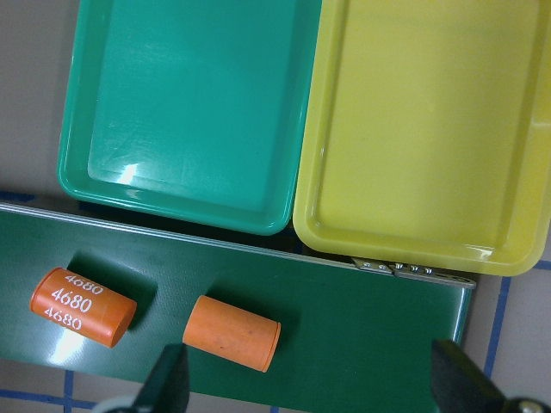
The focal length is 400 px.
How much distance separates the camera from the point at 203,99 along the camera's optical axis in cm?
43.2

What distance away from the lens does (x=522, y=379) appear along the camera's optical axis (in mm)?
457

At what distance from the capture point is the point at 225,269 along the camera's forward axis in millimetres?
384

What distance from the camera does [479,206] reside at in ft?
1.434

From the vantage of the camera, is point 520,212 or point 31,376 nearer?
point 520,212

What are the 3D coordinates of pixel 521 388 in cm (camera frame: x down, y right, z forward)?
(21.0, 28.1, 45.9)

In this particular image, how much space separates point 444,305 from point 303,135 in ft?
0.711

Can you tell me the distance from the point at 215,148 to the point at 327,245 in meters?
0.160

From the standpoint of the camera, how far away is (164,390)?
117 millimetres

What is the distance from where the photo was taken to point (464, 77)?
424 mm

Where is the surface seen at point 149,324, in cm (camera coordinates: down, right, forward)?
(11.6, -12.5, 39.2)

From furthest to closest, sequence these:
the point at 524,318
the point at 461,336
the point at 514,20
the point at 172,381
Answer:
the point at 524,318 > the point at 514,20 > the point at 461,336 > the point at 172,381

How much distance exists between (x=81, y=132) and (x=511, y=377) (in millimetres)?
553

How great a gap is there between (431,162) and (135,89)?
32.9 centimetres

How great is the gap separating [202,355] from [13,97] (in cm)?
34.7

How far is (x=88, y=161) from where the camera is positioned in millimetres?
438

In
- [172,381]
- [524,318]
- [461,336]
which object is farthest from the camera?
[524,318]

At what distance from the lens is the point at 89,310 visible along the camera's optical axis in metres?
0.357

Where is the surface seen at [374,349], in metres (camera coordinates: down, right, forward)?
(0.139, 0.093, 0.387)

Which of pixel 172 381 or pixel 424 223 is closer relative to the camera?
pixel 172 381

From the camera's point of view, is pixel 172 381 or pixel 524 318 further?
pixel 524 318

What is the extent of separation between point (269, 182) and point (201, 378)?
21.1cm

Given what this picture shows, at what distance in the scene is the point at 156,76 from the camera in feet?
1.412
